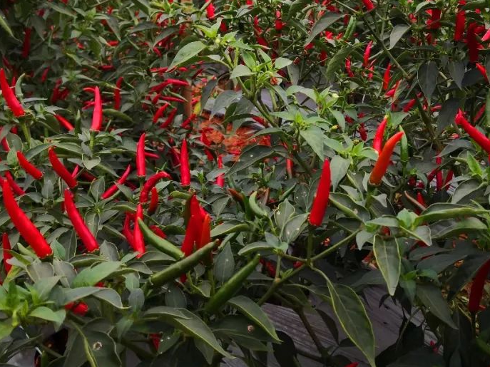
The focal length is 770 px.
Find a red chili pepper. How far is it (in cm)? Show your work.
Position in the image: (25, 224)
Edge pixels: (1, 187), (46, 256)
Size in the image = √((46 − 1)² + (256 − 187)²) = 82 px
True size ≈ 7.2 cm
Distance from the camera = focal length × true size ÷ size in the image = 770 × 7.2 ÷ 82 = 67.6 cm
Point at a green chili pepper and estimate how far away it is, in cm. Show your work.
Position in the image: (182, 264)
Edge pixels: (150, 283), (220, 241)
Size in the image = √((220 − 150)² + (283 − 241)²) = 82 px
True size ≈ 6.6 cm
Distance from the camera = focal length × true size ÷ size in the image = 770 × 6.6 ÷ 82 = 62.0 cm
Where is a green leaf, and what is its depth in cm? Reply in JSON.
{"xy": [354, 319], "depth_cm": 68.5}
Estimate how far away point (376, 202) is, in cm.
73.0
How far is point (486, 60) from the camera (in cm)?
86.4
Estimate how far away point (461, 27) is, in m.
0.88
